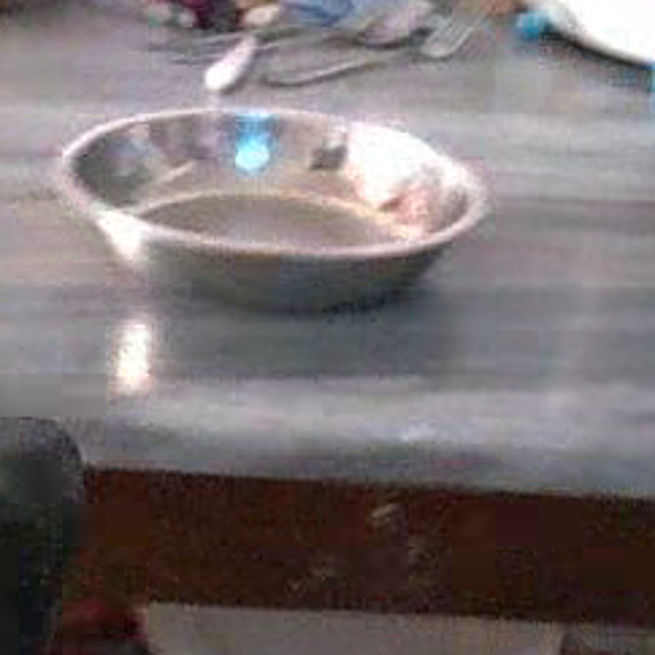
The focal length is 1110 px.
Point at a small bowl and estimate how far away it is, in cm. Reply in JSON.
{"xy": [272, 201], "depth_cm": 39.8}
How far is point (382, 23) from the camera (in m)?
0.692
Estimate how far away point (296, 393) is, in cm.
30.8
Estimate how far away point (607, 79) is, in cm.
66.1
